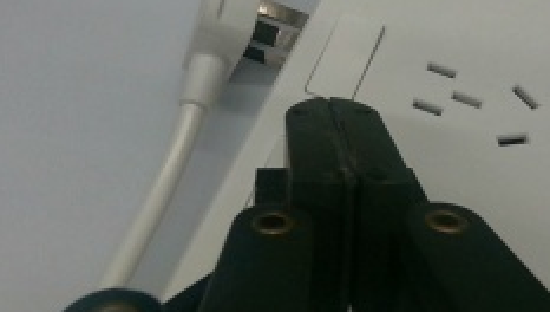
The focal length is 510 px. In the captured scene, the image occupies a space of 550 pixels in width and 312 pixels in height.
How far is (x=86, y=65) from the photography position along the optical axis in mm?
185

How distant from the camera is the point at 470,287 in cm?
6.0

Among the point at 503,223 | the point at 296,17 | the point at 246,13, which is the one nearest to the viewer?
the point at 503,223

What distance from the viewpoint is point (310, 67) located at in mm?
146

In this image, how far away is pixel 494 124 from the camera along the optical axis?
135 mm

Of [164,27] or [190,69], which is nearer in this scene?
[190,69]

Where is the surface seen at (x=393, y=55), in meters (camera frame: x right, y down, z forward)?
(0.034, -0.029, 0.145)

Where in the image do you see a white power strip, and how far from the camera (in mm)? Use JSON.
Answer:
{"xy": [444, 121], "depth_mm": 136}

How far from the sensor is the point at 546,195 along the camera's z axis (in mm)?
127

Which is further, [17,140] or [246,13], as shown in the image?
[17,140]

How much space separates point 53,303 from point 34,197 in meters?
0.04

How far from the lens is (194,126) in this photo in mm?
150

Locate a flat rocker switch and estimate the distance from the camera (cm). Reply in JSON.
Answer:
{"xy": [343, 53], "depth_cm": 14.6}

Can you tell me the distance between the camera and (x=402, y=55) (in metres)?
0.14

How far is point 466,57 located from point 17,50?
159 millimetres

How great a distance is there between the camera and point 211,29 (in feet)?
0.48

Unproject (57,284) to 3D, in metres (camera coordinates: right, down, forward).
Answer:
(-0.064, 0.038, 0.156)

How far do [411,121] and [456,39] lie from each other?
30 mm

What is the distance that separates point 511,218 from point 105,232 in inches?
4.54
